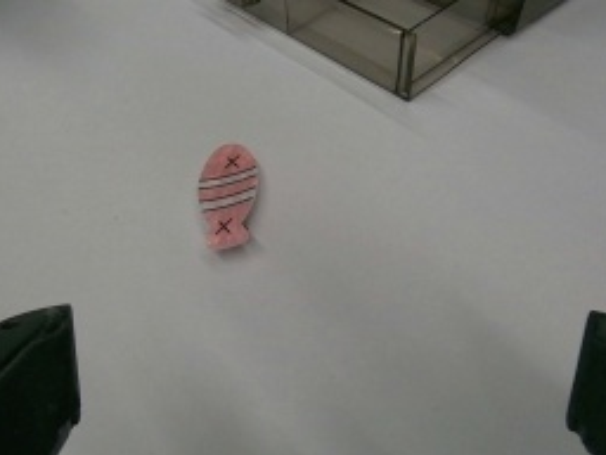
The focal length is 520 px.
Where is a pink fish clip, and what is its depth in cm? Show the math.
Position in the image: (230, 176)
Edge pixels: (200, 197), (254, 197)
Size in the image = 254 - 200 = 54 px
Actual size ≈ 2.1 cm
Depth = focal length * actual size / size in the image = 520 * 2.1 / 54 = 20.2 cm
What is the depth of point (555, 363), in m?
0.149
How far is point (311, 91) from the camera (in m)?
0.233
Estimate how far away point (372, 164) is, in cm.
20.2
